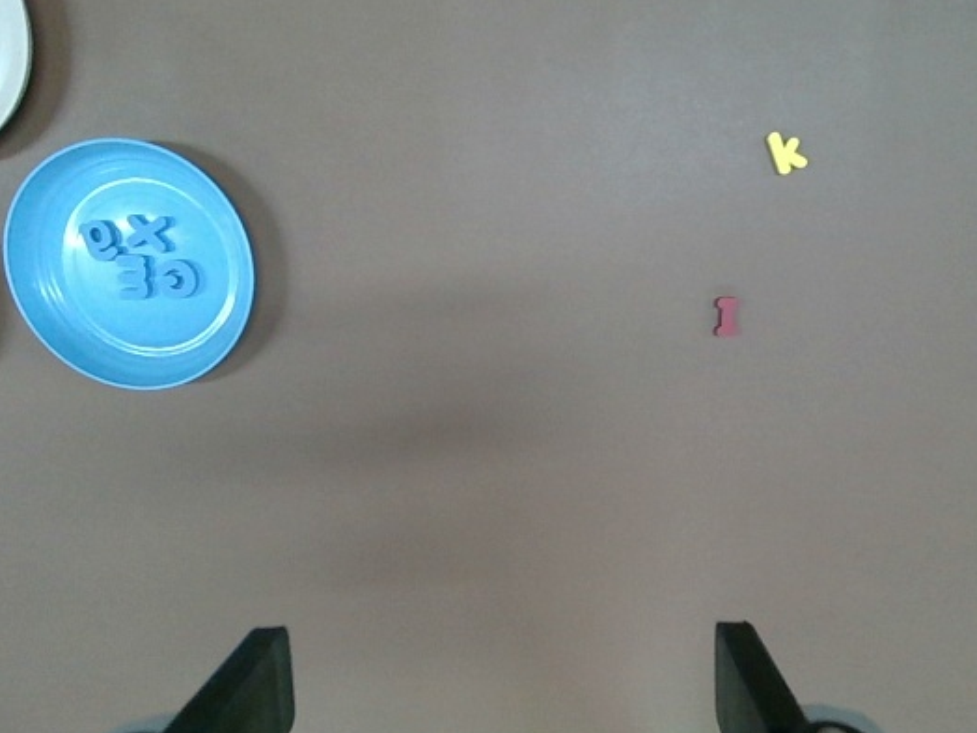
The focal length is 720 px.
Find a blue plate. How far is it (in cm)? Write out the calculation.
Pixel: (127, 247)
Edge pixels: (128, 140), (128, 387)
Apparent span = 387 − 140 = 247 px
Actual span ≈ 19.7 cm
Depth = focal length × actual span ÷ apparent span = 720 × 19.7 ÷ 247 = 57.4 cm
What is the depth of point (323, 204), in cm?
58.1
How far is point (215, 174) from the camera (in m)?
0.58
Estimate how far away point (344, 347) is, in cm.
60.7
